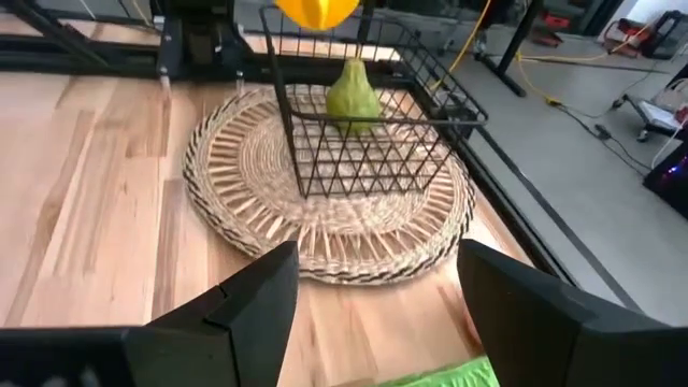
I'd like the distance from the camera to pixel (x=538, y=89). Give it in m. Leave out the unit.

3.025

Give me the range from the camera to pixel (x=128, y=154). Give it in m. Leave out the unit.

0.403

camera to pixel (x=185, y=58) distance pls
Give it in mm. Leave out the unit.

523

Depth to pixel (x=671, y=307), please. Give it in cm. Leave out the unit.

160.7

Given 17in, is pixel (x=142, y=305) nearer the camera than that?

yes

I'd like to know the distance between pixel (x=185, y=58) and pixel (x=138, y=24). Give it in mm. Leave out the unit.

185

